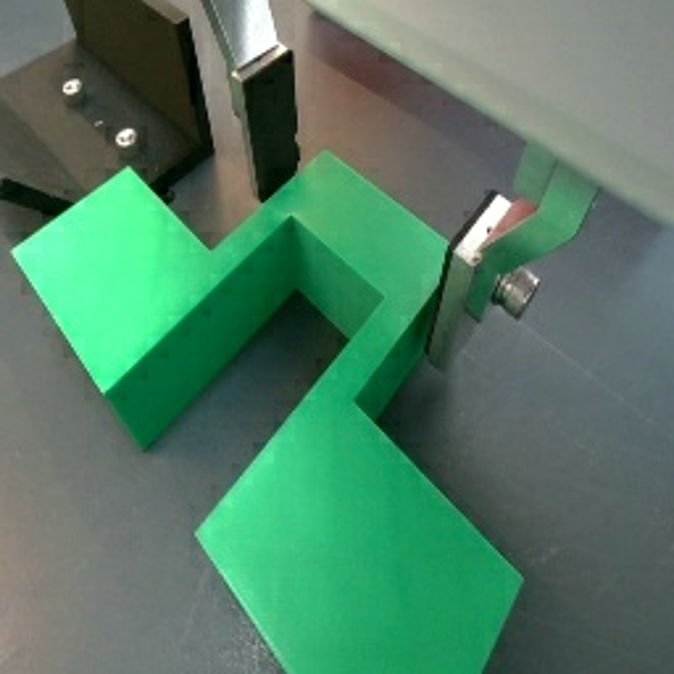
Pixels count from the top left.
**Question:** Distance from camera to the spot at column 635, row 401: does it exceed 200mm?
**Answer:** No

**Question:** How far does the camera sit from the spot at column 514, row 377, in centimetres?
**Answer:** 14.7cm

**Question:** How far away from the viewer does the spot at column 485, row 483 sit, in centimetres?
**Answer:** 13.0cm

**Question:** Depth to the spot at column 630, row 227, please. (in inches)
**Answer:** 7.1in

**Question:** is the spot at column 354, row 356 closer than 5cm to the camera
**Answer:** No

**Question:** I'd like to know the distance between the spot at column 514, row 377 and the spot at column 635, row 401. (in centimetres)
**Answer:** 4.1cm

